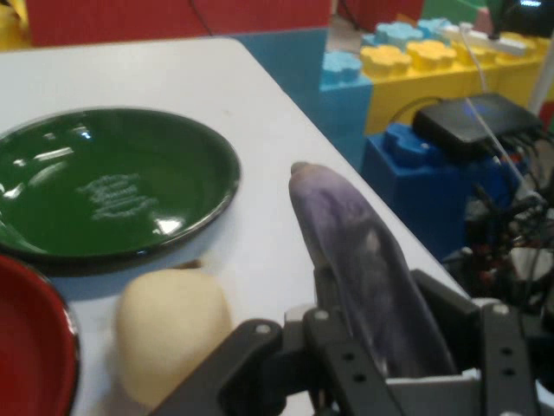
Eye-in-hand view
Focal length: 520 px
- Report the depth difference of the point at column 415, row 60 with respect to the point at column 267, row 372. Reply in plain English.
- My estimate is 1290 millimeters.
- Report the depth difference of the point at column 465, row 274 with respect to the point at column 330, row 366. Reply in plain English.
- My estimate is 693 millimeters.
- Report the depth difference of the point at column 414, row 140 with respect to the point at column 440, row 359. Reply in plain English.
- My estimate is 869 millimeters.
- Could you estimate how far the point at column 165, row 380 is from the camera? Reply in plain English.
- Around 273 millimeters.
